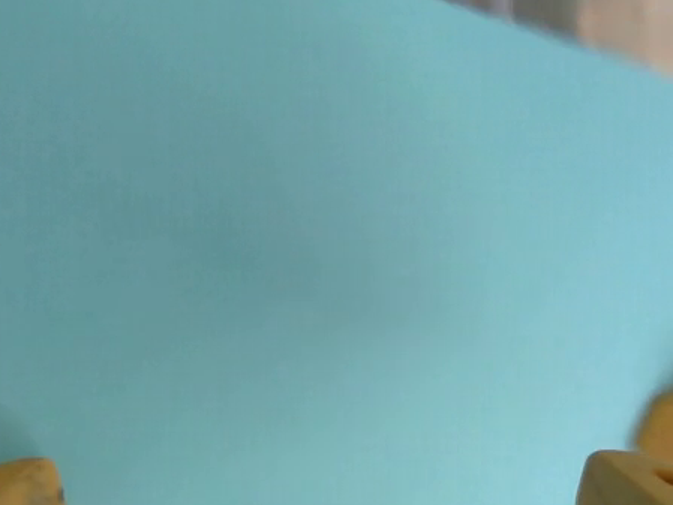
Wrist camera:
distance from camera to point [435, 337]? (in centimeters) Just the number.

12.2

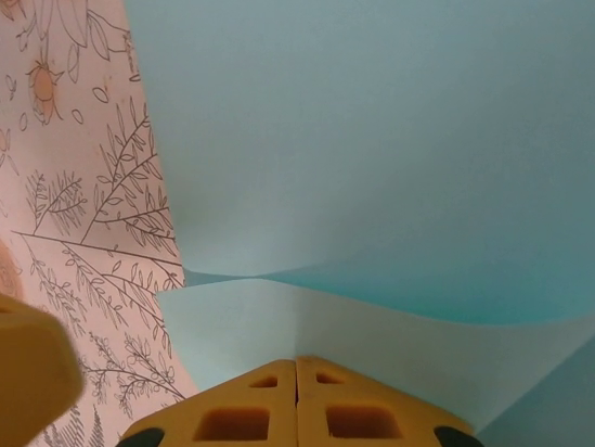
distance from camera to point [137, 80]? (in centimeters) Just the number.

10.3

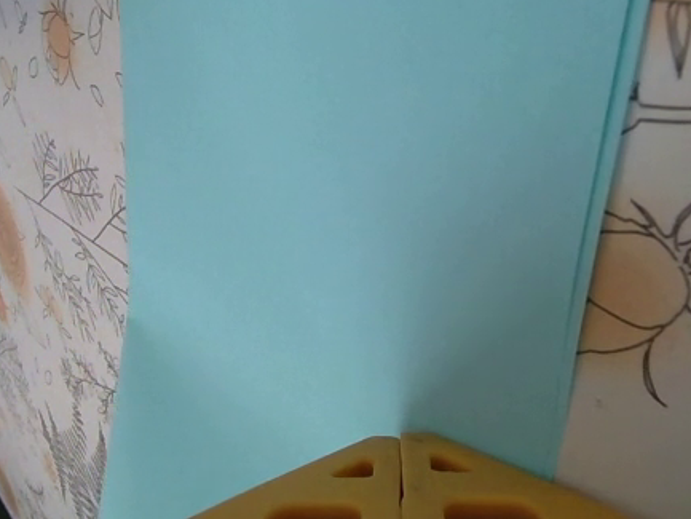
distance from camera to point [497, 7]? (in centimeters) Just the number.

6.0

